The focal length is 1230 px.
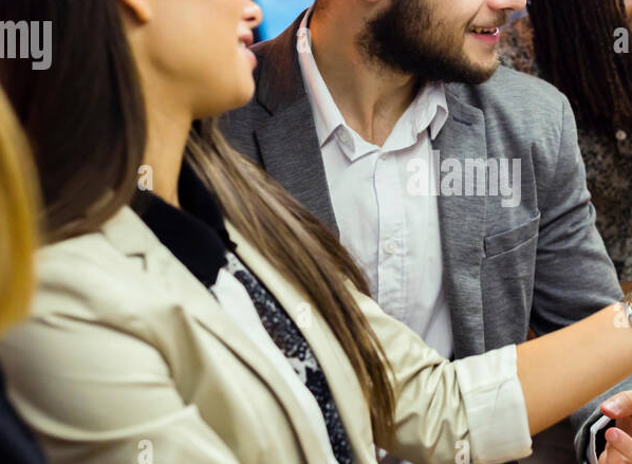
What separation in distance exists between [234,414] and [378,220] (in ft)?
1.80

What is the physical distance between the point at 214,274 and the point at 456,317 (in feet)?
1.59

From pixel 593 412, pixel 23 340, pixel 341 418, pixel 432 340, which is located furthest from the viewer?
pixel 432 340

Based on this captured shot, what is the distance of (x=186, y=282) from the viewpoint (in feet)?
2.72

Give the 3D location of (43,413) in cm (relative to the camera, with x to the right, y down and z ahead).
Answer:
(-16, 11, 74)

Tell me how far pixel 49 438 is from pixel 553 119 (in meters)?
0.77

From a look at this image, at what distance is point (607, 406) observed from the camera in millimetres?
998

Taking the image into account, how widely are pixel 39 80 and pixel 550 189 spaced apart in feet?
2.32

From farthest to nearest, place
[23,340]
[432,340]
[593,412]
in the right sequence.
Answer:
1. [432,340]
2. [593,412]
3. [23,340]

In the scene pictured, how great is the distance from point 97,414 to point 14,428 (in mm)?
113

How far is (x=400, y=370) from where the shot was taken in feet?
3.49

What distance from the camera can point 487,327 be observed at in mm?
1307

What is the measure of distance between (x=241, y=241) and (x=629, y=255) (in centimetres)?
81

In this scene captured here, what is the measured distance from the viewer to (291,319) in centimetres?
95

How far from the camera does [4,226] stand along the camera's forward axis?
0.63m

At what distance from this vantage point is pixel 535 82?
138 centimetres

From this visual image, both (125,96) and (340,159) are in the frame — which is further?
(340,159)

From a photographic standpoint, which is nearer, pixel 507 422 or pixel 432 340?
pixel 507 422

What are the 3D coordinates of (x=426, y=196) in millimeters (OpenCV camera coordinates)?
(120, -39, 1330)

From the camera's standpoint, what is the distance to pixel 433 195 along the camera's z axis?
4.35ft

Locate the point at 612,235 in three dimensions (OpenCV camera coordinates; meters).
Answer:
(0.40, 0.00, 1.62)

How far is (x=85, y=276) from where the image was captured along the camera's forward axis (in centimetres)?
76

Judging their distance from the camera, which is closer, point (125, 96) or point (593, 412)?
point (125, 96)
